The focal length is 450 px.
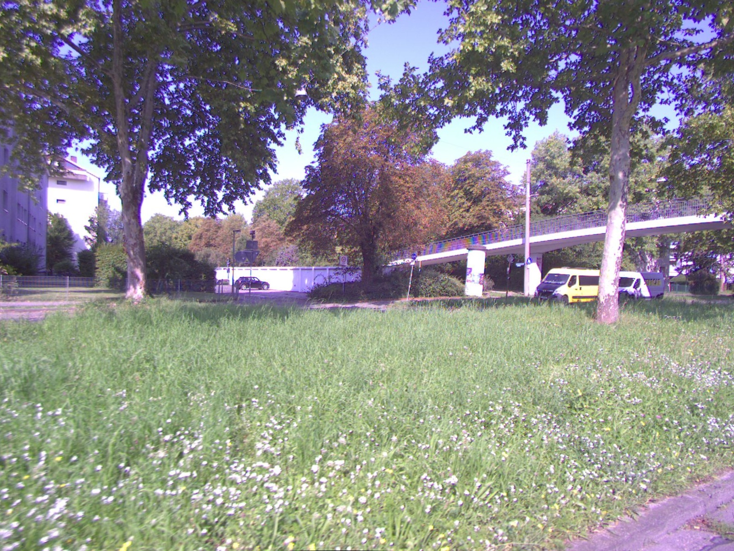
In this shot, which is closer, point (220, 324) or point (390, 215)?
point (220, 324)

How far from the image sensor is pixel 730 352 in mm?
6665

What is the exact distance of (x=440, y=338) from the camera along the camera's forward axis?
6.46 meters

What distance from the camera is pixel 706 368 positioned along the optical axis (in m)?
5.83

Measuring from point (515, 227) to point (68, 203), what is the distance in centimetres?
6501

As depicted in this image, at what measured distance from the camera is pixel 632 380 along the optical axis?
505 cm

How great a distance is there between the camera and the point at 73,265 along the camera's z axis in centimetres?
5597

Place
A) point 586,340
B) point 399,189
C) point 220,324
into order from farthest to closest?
point 399,189, point 220,324, point 586,340

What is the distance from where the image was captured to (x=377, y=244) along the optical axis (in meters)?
29.6

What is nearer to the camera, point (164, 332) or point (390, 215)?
point (164, 332)

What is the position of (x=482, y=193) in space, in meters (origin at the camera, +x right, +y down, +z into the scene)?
(12.54, -8.62, 50.18)

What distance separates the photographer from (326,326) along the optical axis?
23.9 ft

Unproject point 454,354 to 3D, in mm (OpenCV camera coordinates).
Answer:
(1071, 944, 5664)

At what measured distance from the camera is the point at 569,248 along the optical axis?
44615mm

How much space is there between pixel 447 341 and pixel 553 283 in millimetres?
26952

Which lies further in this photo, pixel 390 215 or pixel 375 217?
pixel 390 215

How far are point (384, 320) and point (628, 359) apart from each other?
4.35 m

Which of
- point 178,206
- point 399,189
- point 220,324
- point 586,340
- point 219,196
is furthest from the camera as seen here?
point 399,189

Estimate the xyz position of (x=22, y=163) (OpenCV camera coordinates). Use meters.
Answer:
(-15.41, -4.80, 19.41)

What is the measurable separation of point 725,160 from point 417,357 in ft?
64.0

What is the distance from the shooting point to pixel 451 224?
5222 cm

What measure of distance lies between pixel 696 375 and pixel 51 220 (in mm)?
76135

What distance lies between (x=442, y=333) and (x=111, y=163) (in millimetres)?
20211
